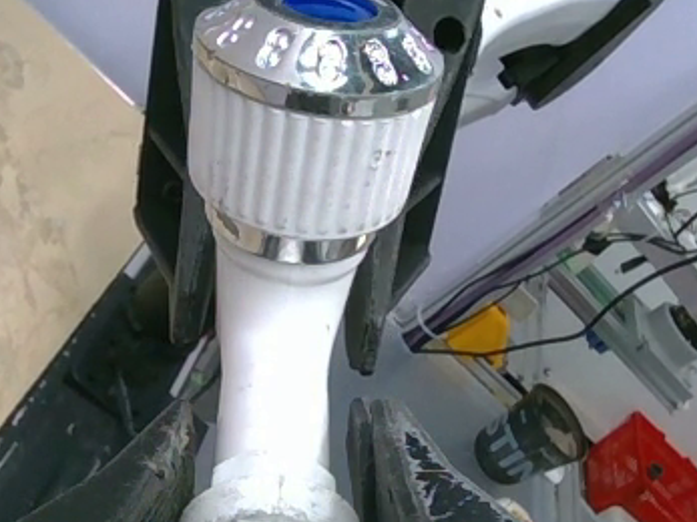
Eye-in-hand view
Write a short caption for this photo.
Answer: White and chrome object near gripper
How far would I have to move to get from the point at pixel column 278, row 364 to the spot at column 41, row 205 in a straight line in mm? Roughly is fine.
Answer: Best guess: 587 millimeters.
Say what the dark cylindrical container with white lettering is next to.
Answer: It is next to a red box-like object.
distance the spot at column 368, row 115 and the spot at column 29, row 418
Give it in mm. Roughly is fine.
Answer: Somewhere around 490 millimeters.
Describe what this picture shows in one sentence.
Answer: A white object with a ribbed head and shiny silver bands is seen close up between black gripper parts, with cables, a dark container and a red box-like object in the background.
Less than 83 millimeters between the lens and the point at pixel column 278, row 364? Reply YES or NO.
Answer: NO.
